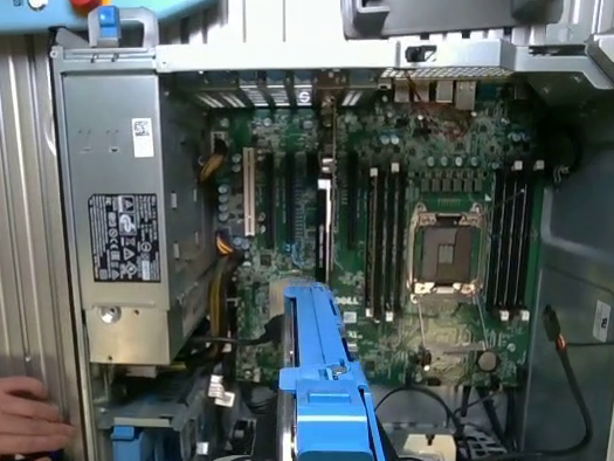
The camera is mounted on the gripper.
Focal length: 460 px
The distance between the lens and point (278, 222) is 470 mm.
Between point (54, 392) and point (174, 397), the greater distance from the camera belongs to point (54, 392).
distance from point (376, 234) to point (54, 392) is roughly 419 mm
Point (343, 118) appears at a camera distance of 455 mm.
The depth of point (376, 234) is 466 mm.
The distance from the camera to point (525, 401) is 489 mm.
